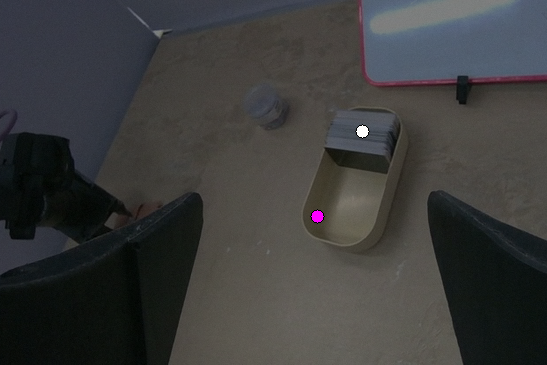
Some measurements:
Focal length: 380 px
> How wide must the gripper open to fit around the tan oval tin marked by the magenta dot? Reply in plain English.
My estimate is 10.7 cm.
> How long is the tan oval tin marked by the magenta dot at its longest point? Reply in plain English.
close to 18.6 cm
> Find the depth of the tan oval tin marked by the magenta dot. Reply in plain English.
Somewhere near 51.0 cm.
